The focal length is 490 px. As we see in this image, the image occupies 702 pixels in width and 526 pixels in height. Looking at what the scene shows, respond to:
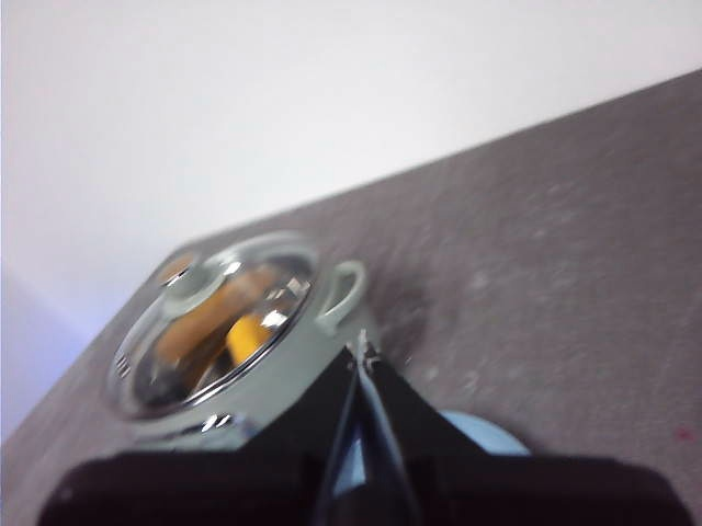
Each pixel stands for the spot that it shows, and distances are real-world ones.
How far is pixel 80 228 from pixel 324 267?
967mm

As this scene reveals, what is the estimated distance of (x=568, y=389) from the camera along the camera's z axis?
15.14 inches

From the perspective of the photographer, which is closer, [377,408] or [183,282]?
[377,408]

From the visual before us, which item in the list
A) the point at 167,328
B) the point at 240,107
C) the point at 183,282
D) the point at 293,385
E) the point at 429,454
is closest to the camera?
the point at 429,454

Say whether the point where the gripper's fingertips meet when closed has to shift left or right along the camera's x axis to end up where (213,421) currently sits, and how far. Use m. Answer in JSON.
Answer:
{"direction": "left", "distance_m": 0.110}

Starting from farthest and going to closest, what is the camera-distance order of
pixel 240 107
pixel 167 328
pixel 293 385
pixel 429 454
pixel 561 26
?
pixel 240 107 → pixel 561 26 → pixel 167 328 → pixel 293 385 → pixel 429 454

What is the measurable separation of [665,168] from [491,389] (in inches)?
12.20

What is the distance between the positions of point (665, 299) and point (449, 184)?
37.7 centimetres

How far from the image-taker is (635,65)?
2.133 ft

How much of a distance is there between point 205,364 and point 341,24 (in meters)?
0.506

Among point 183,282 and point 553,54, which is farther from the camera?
point 553,54

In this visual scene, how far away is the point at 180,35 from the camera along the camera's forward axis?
0.794m

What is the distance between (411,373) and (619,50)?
0.505m

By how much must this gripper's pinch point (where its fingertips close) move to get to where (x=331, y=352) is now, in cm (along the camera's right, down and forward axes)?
(-2.3, 5.1, 28.1)

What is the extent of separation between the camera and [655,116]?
600 millimetres

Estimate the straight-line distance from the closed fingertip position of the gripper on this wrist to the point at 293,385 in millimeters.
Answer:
273

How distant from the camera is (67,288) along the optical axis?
1.377 m

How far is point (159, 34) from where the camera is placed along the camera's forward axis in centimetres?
80.2

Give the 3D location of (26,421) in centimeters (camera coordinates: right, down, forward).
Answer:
(-54.5, 26.3, 81.1)

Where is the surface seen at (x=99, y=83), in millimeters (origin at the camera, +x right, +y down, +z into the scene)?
(-467, -319, 890)

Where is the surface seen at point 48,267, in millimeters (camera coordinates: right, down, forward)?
(-831, 17, 1329)

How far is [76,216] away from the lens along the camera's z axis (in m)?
1.145

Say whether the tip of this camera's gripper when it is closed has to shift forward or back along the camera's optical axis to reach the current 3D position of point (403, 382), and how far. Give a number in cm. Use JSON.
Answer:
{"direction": "back", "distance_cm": 3.0}

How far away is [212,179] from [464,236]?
22.62 inches

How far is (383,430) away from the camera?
88 millimetres

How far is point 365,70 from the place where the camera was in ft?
2.464
